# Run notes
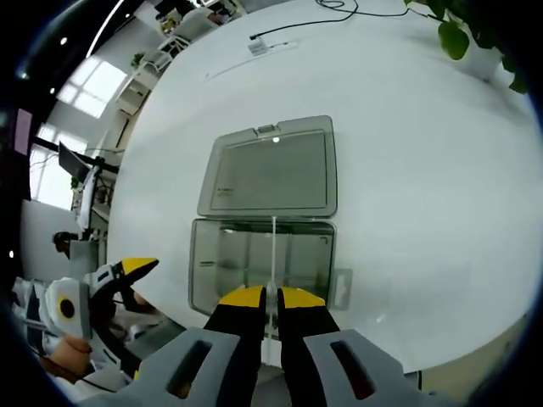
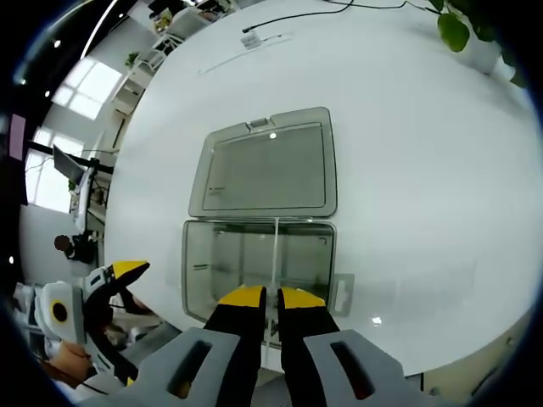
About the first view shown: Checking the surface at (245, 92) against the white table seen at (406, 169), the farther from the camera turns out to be the surface at (245, 92).
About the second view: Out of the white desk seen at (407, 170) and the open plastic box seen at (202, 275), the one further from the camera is the open plastic box.
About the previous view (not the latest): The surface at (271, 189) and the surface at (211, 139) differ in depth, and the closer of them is the surface at (271, 189).
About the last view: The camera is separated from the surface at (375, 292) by 6 inches.
